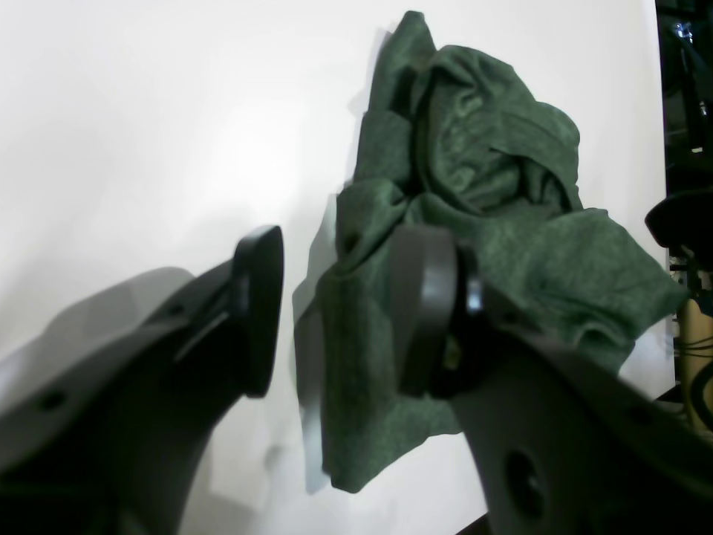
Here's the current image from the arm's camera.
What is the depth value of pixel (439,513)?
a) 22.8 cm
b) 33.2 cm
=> a
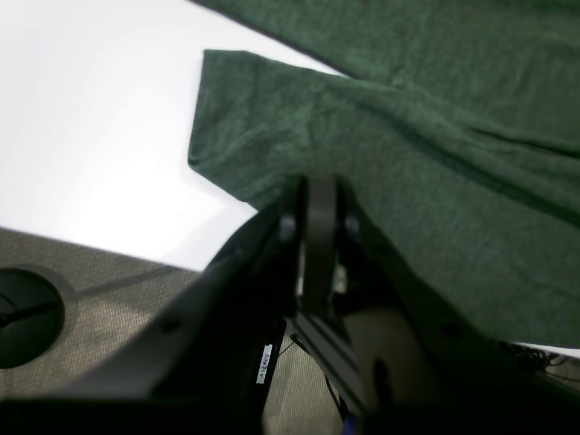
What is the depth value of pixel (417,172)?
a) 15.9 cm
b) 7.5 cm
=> a
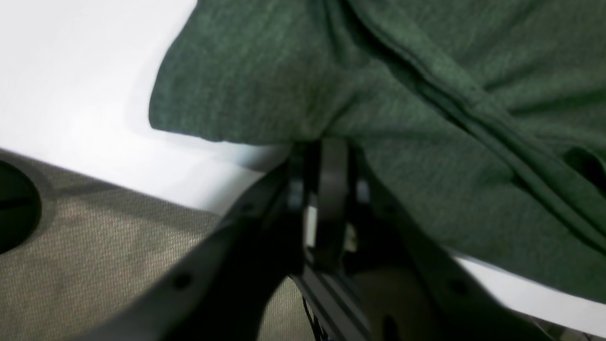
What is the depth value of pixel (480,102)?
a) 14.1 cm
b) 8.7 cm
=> a
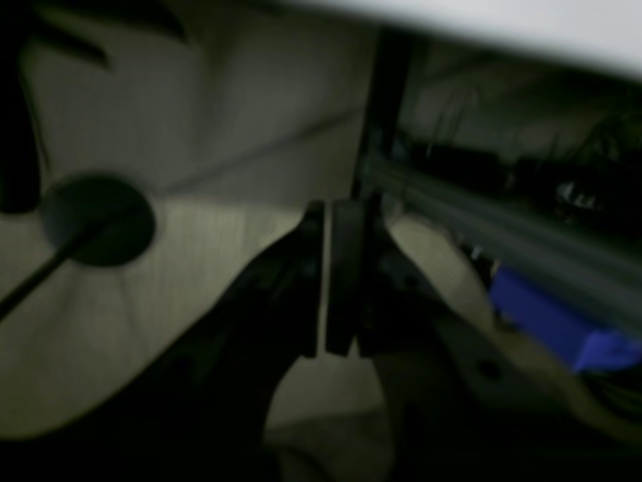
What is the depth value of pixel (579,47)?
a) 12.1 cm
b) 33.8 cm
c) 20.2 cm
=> a
